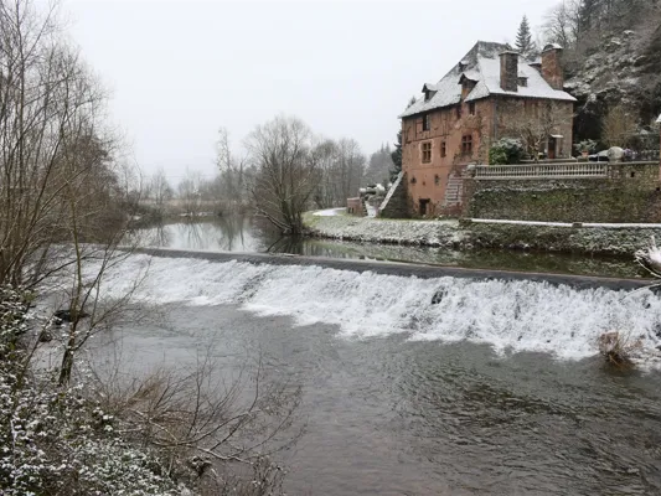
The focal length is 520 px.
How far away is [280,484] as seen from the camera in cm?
666

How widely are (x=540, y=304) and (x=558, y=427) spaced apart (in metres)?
5.41

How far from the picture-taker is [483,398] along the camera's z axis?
9222mm

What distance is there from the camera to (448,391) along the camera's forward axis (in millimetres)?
9622

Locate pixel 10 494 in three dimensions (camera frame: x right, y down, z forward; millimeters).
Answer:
(-2606, 2006, 4344)

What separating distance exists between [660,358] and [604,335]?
1103 mm

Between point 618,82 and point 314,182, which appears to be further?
point 314,182

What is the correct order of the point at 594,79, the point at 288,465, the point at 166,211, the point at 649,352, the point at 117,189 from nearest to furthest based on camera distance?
1. the point at 288,465
2. the point at 649,352
3. the point at 117,189
4. the point at 594,79
5. the point at 166,211

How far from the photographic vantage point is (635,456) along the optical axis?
23.4 feet

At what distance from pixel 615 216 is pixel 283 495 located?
21.8 metres

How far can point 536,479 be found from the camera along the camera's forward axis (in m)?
6.74

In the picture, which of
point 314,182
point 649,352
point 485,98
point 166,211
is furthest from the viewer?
point 166,211

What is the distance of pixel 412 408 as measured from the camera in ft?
29.6

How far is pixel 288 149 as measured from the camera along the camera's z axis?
42.0m

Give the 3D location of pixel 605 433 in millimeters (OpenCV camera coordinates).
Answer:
(4183, 2817, 7807)

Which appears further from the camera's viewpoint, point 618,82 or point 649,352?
point 618,82

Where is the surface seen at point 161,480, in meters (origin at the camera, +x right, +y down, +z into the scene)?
(-1.75, 2.42, 5.49)

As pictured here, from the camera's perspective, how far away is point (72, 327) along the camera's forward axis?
6988 millimetres

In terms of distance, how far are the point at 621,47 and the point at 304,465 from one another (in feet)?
133

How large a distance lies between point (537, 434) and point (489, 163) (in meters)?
24.3

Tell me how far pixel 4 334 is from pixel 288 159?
35.2 m

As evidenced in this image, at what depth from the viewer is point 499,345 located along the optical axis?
12.0 metres

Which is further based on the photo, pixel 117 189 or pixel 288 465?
pixel 117 189
